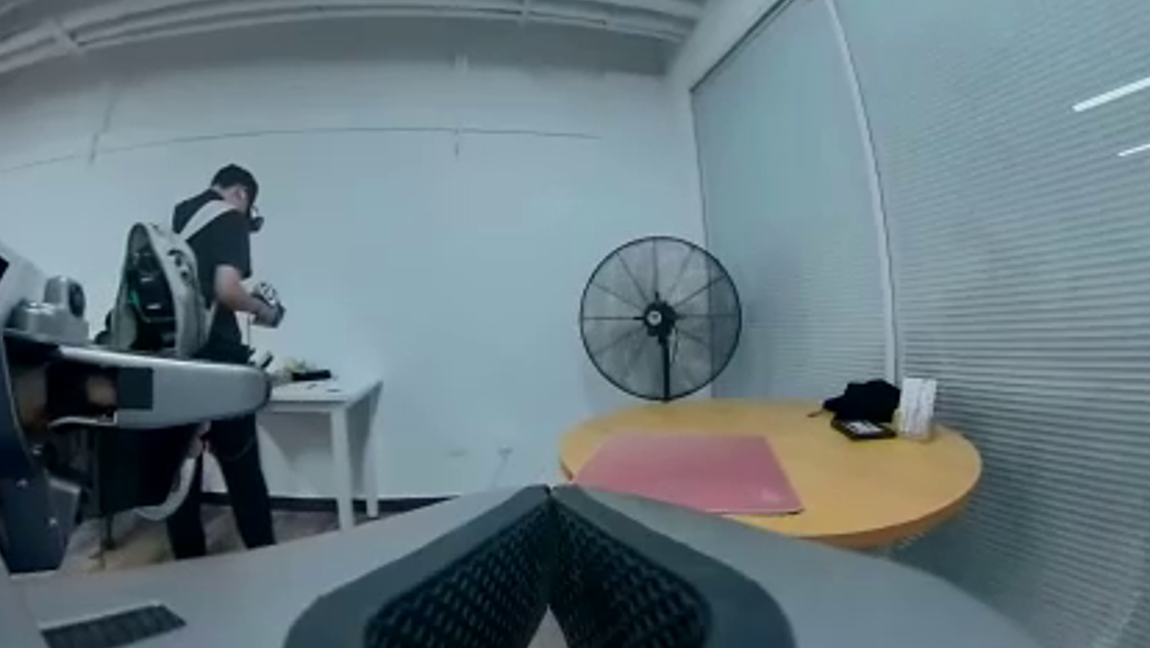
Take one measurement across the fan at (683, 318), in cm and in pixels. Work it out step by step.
True size ≈ 74.8 cm
Endpoints: (581, 318), (740, 318)
Size in pixels = 740 - 581 = 159 px
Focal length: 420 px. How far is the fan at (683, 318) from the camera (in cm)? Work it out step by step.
Distance from the camera = focal length * true size / size in pixels = 420 * 74.8 / 159 = 197.6 cm
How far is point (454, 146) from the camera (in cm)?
217.0
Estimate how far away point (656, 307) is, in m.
1.90
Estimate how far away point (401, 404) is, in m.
1.98
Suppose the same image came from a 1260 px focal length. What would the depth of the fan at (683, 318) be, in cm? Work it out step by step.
Distance from the camera = focal length * true size / size in pixels = 1260 * 74.8 / 159 = 592.8 cm
